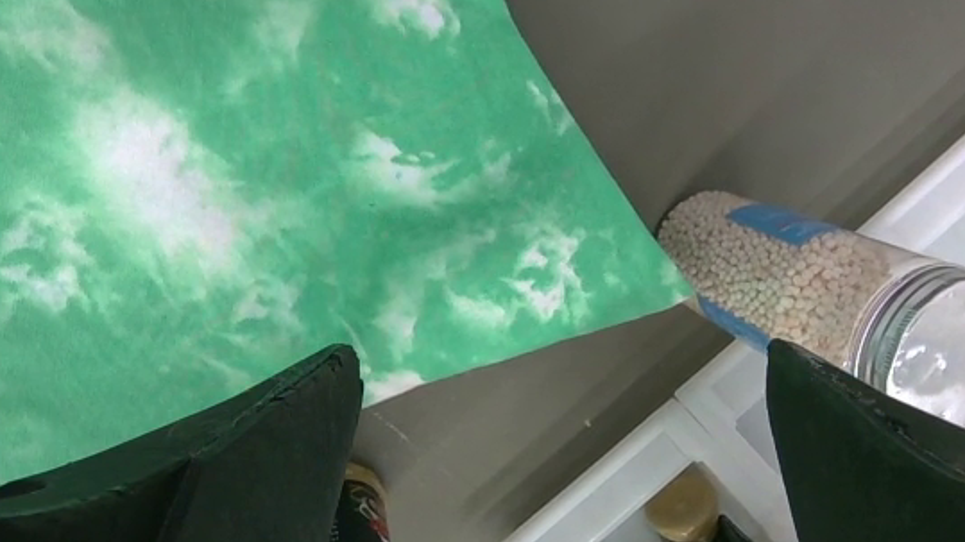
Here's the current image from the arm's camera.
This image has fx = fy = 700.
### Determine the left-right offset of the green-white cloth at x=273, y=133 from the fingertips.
Approximately 0.10 metres left.

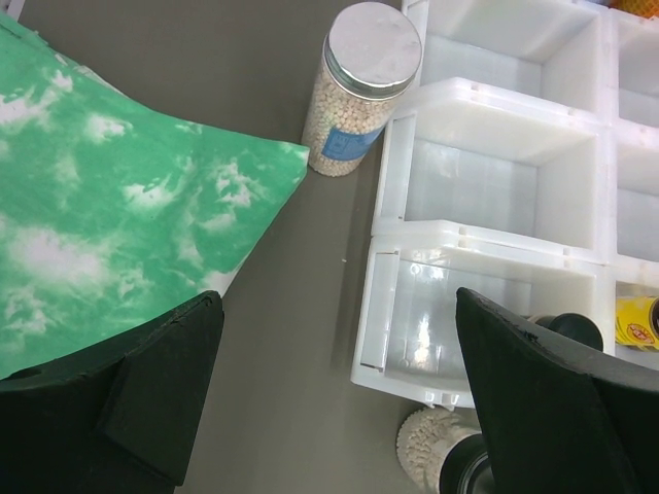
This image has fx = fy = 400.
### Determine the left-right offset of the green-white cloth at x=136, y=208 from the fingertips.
Approximately 0.16 metres left.

